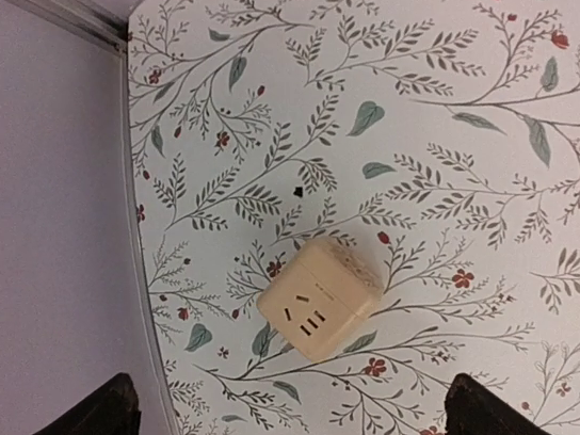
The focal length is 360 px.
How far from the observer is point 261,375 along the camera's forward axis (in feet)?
0.913

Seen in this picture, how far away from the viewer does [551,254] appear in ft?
0.692

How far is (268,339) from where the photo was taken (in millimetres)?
277

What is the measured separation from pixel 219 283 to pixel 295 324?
102 millimetres

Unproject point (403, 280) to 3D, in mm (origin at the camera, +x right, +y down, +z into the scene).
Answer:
(80, 45, 245)

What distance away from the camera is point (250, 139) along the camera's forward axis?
285 millimetres

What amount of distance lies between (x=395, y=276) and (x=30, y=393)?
11.70 inches

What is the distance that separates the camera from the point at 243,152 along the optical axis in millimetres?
286

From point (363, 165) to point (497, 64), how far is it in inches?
5.15

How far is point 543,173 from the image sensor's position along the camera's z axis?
214 millimetres

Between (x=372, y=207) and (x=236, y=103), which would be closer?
(x=372, y=207)

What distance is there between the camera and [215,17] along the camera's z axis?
0.982ft

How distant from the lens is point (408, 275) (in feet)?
0.803

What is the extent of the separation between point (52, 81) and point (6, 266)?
0.185 meters

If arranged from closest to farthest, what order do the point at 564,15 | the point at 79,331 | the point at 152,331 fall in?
the point at 564,15 < the point at 79,331 < the point at 152,331

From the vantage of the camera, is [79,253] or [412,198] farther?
[79,253]

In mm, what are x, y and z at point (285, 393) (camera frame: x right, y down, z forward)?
(-4, 143, 271)

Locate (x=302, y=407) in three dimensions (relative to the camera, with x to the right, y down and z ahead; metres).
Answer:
(0.010, 0.154, 0.267)

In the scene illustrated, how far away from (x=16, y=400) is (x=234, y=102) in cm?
30.0

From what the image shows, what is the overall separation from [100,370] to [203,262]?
14.7 cm

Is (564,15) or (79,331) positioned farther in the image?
(79,331)

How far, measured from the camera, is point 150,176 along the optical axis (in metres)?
0.316

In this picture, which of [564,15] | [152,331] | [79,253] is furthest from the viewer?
[152,331]
